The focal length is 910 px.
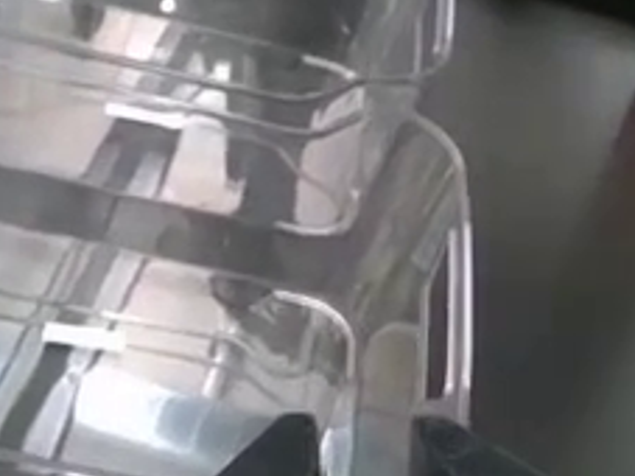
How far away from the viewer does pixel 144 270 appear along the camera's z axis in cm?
40.4

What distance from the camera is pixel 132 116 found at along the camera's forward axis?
18.47 inches

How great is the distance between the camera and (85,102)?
46.8cm

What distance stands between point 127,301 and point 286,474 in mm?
317

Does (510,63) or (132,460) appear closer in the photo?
(132,460)

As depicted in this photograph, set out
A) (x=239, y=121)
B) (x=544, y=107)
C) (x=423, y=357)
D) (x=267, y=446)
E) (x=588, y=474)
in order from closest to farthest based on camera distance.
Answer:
(x=267, y=446), (x=423, y=357), (x=588, y=474), (x=239, y=121), (x=544, y=107)

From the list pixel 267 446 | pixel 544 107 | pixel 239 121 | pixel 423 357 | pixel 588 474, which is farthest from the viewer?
pixel 544 107

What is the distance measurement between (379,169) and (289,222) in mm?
64

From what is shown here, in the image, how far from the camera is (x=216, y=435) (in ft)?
1.165

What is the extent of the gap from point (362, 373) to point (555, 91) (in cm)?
27.7

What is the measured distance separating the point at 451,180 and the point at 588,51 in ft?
1.132

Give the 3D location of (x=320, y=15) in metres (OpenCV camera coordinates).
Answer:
(0.001, -0.138, 0.580)

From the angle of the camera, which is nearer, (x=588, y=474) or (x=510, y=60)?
(x=588, y=474)

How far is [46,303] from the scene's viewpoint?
381mm

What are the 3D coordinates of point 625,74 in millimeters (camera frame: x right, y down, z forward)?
(204, -108, 616)

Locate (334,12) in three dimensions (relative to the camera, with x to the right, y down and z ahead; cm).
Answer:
(1.0, -14.1, 58.6)

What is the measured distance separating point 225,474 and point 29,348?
11.80 inches

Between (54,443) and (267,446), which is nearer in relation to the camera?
(267,446)

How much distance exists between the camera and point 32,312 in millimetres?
376

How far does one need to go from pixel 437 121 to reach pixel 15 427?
303 millimetres

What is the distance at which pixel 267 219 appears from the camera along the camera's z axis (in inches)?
17.39

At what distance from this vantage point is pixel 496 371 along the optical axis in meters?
0.412

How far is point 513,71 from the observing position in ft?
1.925
